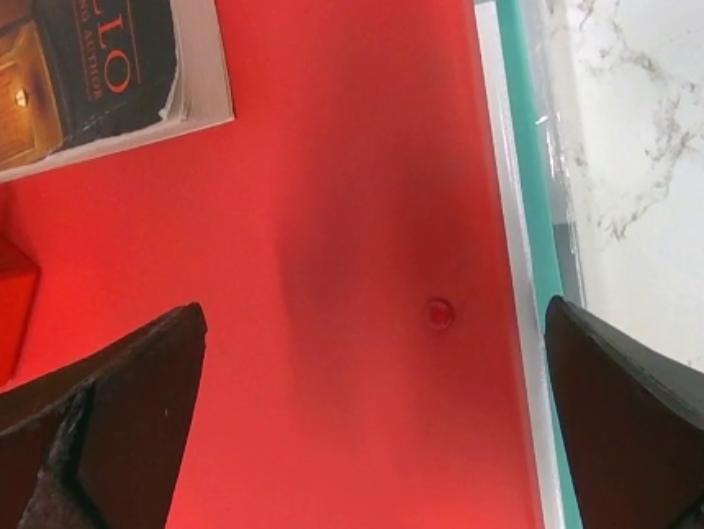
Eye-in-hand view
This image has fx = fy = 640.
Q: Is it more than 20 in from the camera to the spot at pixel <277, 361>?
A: No.
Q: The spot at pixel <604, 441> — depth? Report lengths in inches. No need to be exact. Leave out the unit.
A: 4
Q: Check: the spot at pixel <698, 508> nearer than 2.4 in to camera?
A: No.
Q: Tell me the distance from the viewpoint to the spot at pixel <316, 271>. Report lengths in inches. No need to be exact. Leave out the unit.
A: 7
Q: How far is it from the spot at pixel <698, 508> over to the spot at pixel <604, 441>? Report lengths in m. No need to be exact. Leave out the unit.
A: 0.03
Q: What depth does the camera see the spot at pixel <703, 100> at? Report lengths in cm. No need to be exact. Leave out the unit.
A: 17
